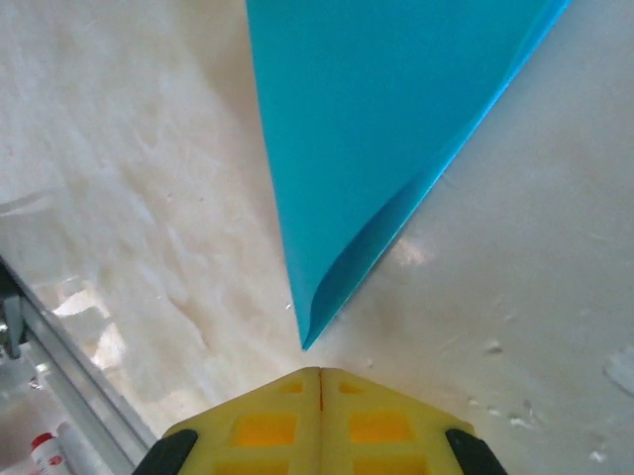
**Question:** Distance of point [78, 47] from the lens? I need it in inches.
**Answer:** 5.3 inches.

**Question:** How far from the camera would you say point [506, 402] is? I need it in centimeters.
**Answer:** 7.2 centimeters.

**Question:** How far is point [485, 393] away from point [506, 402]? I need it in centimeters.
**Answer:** 0.4 centimeters.

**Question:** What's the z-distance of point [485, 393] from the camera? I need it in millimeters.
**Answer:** 74 millimeters.

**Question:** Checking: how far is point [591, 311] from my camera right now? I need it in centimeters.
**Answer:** 6.0 centimeters.

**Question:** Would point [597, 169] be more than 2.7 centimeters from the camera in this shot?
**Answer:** Yes.

